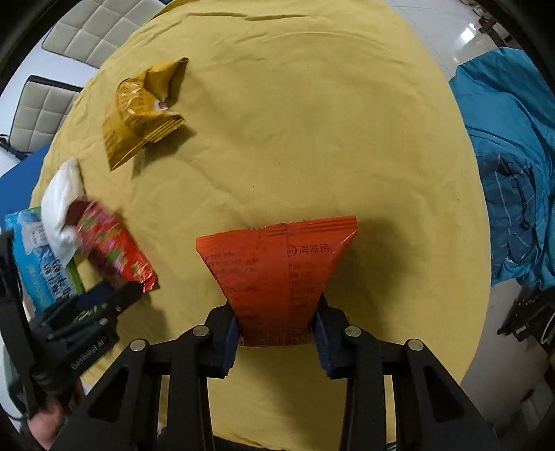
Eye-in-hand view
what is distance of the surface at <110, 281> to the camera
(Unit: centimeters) 15.5 cm
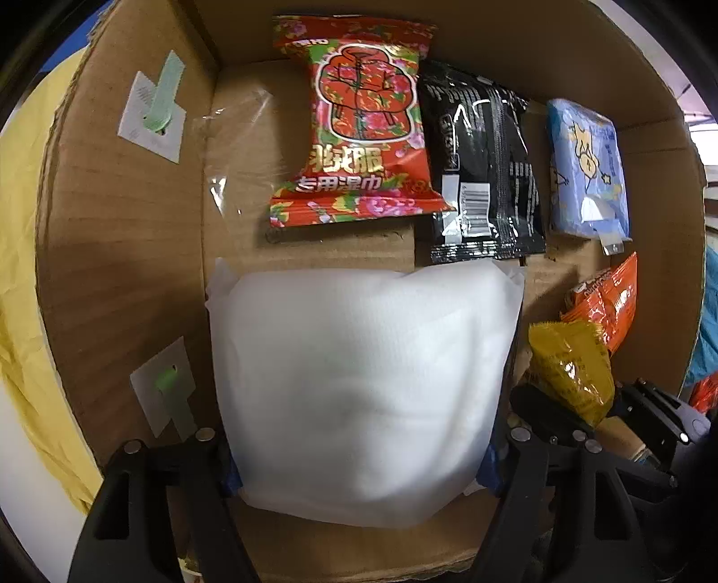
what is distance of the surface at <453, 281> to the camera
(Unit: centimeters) 7.8 cm
